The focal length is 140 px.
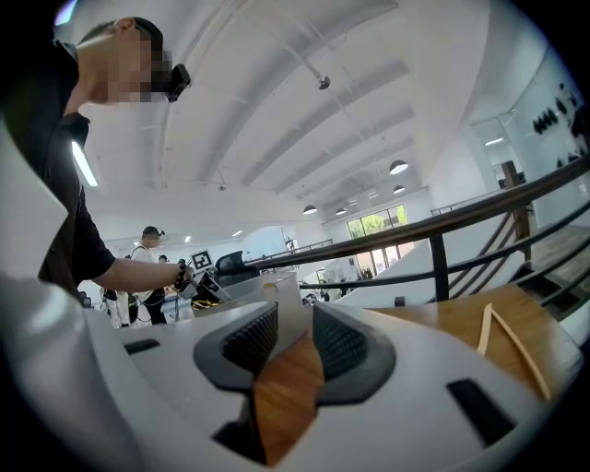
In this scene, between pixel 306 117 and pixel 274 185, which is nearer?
pixel 306 117

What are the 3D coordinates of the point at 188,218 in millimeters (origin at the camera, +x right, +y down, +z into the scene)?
(-3203, -474, 3620)

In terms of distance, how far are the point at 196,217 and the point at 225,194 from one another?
1.247 meters

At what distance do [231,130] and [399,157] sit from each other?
572.5cm

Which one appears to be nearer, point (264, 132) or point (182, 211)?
point (264, 132)

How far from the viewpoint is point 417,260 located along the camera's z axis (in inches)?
58.15

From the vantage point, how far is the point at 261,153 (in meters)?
3.582

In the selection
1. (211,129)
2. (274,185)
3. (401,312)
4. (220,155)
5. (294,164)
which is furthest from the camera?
(274,185)

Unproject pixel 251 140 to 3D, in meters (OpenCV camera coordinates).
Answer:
(-1.052, -2.298, 2.974)

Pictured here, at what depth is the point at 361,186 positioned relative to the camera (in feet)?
19.627

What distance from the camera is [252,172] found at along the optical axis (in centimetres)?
435.2

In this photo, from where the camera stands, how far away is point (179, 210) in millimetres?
3417

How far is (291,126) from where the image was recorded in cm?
286.6

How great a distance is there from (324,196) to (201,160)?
520.0cm

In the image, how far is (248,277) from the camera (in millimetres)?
1020

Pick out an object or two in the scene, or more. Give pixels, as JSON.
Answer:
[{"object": "wooden hanger", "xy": [486, 328]}]

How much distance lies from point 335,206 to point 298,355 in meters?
6.709

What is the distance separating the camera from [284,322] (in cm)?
41.0
